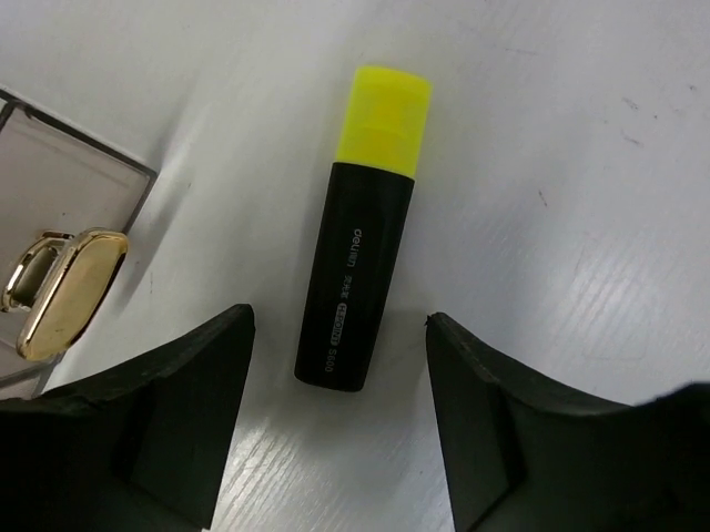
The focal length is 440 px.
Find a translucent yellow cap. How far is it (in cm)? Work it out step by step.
Position in the image: (388, 105)
Endpoints: (375, 166), (396, 71)
Size in the image = sqrt((396 - 375)**2 + (166 - 71)**2) = 97 px
Real size ~ 3.2 cm
Distance from the camera = focal length * real size / size in the image = 440 * 3.2 / 97 = 14.5 cm
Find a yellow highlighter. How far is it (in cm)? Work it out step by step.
Position in the image: (371, 185)
Endpoints: (323, 386), (398, 71)
Size in the image = sqrt((398 - 323)**2 + (386 - 71)**2) = 324 px
Real size ~ 10.4 cm
Distance from the camera = focal length * real size / size in the image = 440 * 10.4 / 324 = 14.1 cm
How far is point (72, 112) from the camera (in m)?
0.151
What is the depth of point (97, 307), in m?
0.128
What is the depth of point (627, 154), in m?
0.154
